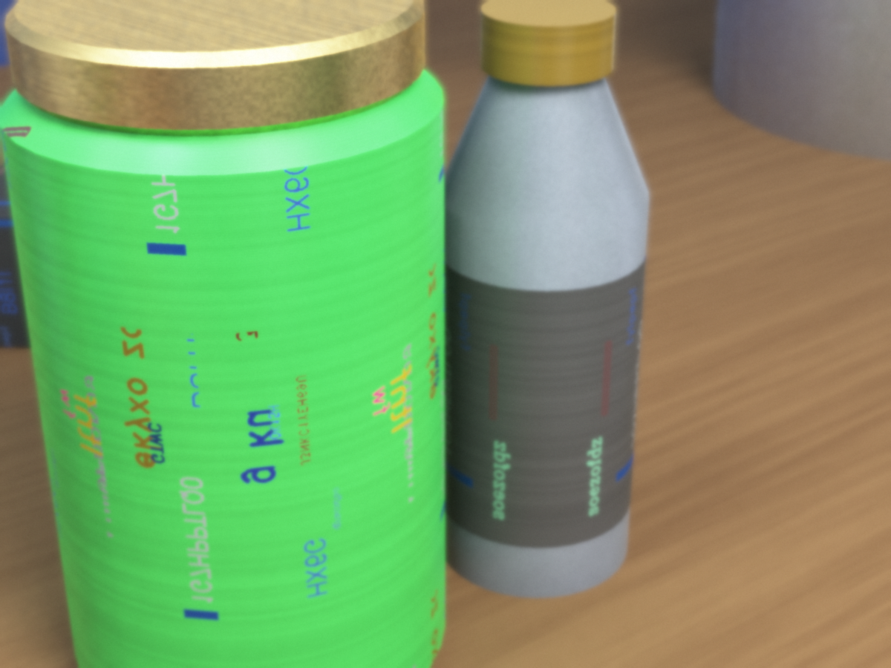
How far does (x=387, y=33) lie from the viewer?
266 millimetres

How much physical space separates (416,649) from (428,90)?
0.403ft

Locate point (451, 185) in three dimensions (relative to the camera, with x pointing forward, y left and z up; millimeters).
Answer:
(337, -1, 34)

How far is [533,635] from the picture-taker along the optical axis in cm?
35.5

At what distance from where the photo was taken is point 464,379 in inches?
13.75

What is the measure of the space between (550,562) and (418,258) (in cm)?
10.9

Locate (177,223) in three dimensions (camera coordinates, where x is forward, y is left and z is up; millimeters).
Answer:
(258, 47, 19)

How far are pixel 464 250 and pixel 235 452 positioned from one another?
0.268ft

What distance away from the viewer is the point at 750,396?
459 mm

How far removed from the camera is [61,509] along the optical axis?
30.9 cm

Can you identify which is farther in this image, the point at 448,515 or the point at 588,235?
the point at 448,515

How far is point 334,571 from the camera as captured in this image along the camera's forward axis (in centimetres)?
29.8

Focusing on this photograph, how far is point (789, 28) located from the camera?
65.2 centimetres

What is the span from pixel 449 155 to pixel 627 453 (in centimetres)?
31.3

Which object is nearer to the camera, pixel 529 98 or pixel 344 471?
pixel 344 471

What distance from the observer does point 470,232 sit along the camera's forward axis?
1.087 ft

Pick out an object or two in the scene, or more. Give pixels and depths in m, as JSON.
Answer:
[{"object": "jar", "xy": [236, 324], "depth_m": 0.268}]

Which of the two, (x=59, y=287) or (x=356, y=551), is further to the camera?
(x=356, y=551)
